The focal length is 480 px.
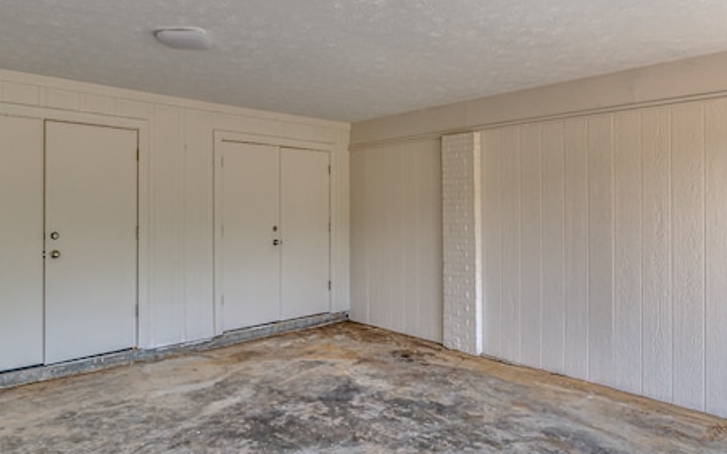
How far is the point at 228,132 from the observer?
16.6 feet

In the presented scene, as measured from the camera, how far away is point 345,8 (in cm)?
261

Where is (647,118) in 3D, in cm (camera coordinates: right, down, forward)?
(215, -83, 382)

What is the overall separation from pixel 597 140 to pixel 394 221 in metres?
2.38

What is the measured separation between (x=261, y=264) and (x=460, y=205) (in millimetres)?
2298

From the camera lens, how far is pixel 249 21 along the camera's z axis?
2744 millimetres

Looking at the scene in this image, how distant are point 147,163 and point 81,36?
5.61ft

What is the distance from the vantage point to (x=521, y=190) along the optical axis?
458cm

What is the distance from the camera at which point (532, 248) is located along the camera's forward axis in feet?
14.8

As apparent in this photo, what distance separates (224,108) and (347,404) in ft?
10.6

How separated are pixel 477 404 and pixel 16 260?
3789 millimetres

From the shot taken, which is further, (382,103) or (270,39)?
(382,103)

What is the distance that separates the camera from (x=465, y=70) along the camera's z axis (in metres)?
3.84

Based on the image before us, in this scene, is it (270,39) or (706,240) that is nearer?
(270,39)

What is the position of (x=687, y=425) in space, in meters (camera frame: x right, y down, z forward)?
(2.11, 1.30, 3.33)

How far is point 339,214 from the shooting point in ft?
20.5

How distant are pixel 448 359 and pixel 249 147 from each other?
3067 millimetres

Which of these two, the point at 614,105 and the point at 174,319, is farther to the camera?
the point at 174,319

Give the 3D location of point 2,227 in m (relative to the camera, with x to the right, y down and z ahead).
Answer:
(-2.90, 0.01, 3.65)

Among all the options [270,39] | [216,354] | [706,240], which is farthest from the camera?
[216,354]

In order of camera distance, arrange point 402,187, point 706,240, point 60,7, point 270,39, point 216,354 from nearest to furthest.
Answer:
point 60,7, point 270,39, point 706,240, point 216,354, point 402,187

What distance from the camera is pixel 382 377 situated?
13.5ft

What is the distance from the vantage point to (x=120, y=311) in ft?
14.2
